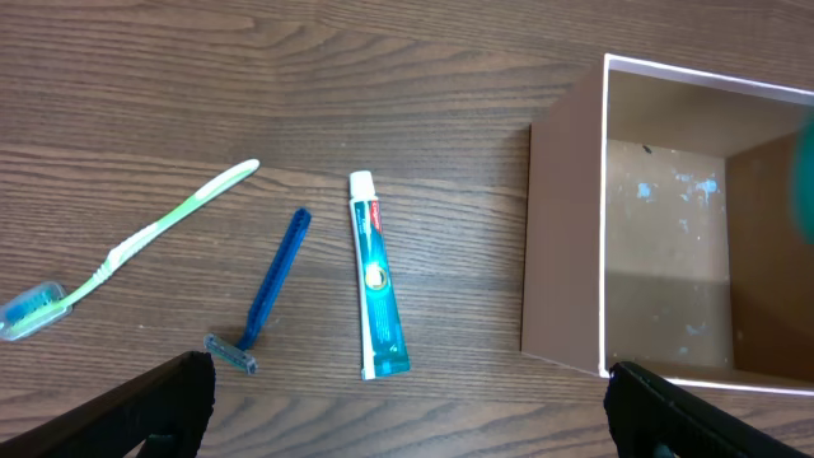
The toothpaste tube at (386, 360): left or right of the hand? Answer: left
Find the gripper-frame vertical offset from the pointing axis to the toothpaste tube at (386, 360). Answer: down by 5.2 inches
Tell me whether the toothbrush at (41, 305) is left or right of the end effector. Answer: left
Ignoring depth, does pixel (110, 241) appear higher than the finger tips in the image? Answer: yes
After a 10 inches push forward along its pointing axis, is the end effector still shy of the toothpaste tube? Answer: no
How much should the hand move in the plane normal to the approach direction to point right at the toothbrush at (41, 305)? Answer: left by 9.1 inches and down by 3.3 inches
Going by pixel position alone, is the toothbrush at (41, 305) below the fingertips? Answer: no
